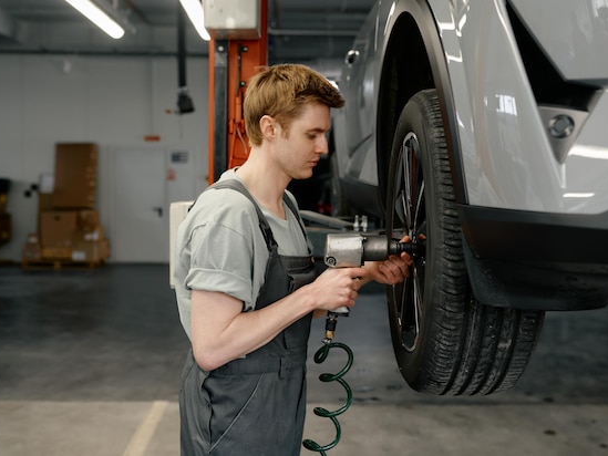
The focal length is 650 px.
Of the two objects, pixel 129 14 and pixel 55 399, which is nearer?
pixel 55 399

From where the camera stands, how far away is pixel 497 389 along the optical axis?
1.68 meters

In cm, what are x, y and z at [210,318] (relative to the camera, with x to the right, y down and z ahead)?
(-20, 19, 140)

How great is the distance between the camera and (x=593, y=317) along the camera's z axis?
6.41 metres

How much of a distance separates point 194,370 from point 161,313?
5282 millimetres

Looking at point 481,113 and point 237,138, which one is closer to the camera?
point 481,113

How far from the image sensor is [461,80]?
124 centimetres

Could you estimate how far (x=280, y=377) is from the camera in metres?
1.56

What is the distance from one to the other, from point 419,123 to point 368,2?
8689 mm

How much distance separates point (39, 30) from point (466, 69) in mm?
11978

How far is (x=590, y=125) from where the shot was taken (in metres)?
1.02

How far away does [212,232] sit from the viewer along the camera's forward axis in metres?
1.38

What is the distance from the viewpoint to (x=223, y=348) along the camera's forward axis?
1413 millimetres

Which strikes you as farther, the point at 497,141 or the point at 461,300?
the point at 461,300

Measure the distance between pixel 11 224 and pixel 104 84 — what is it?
299 centimetres

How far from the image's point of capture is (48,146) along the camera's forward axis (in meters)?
11.7

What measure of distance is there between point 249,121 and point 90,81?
1113 centimetres

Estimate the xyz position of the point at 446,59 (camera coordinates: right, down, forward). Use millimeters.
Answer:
(287, -339, 1305)

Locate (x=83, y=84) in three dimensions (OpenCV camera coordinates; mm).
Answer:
(-3961, -2578, 11755)

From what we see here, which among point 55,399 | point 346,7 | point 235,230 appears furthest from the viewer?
point 346,7

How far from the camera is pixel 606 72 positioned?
40.0 inches

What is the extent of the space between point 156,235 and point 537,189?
11138mm

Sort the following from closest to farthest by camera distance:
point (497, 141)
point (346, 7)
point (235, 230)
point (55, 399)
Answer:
1. point (497, 141)
2. point (235, 230)
3. point (55, 399)
4. point (346, 7)
